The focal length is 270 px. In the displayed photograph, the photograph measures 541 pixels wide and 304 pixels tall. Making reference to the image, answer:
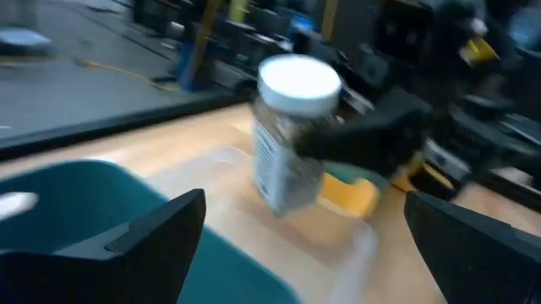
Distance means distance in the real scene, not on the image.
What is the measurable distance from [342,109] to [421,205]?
0.446 feet

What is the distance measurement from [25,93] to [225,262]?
2579 mm

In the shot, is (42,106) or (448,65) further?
(42,106)

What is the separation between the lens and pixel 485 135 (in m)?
0.15

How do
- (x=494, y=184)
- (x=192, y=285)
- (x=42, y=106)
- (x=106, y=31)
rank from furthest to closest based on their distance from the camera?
(x=106, y=31), (x=42, y=106), (x=494, y=184), (x=192, y=285)

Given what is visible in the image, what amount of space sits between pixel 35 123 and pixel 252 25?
174.3 cm

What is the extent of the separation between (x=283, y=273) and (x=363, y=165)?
0.15m

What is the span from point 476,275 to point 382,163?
0.11 m

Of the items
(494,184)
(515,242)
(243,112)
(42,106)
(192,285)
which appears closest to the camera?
(515,242)

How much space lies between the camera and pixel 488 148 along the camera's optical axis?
15.4 cm

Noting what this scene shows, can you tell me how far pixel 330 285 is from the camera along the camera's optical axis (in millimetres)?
272

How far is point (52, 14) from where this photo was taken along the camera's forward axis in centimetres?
356.0

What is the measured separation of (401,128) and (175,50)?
13.493ft

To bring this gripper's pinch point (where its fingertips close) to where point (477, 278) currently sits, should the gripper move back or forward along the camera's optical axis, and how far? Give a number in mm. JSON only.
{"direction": "back", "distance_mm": 38}

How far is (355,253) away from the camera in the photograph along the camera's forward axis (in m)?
0.27

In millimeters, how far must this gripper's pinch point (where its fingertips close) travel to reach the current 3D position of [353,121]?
80

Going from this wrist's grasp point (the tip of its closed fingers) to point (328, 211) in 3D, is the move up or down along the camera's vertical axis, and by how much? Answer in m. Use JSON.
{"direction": "down", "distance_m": 0.039}

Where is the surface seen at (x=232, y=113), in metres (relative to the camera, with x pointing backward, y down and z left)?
(-0.561, -0.085, 0.082)

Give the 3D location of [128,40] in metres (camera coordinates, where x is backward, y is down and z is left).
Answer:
(-3.720, -1.563, 1.974)

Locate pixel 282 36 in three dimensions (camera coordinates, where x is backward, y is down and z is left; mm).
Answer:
(-2272, -984, -82)

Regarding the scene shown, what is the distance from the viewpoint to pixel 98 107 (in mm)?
2079

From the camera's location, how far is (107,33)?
146.01 inches

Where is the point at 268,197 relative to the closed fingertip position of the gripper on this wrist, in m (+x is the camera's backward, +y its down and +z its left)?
(-0.076, 0.010, 0.013)

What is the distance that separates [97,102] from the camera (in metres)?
2.14

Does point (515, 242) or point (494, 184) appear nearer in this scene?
point (515, 242)

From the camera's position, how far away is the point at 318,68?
0.17 metres
